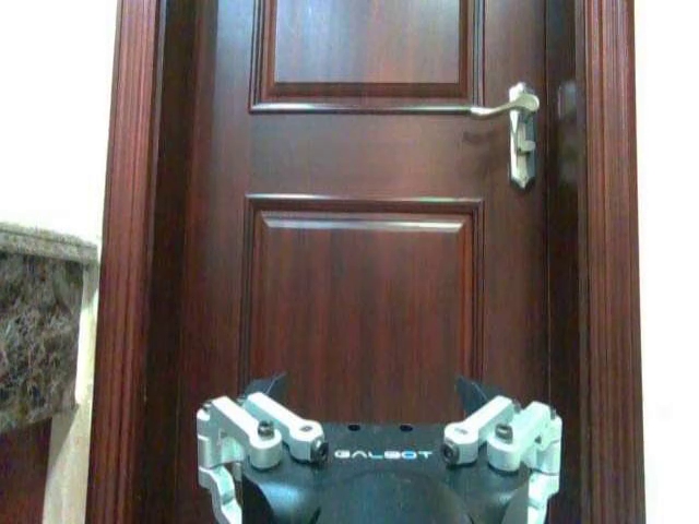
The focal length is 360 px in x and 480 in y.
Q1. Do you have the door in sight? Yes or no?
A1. yes

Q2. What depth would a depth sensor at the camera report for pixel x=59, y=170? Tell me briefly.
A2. 22.3 inches.

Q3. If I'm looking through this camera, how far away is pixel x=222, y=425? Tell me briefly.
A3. 5.7 inches or so.

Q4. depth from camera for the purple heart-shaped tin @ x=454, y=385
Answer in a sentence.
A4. I can't find the purple heart-shaped tin in this picture.

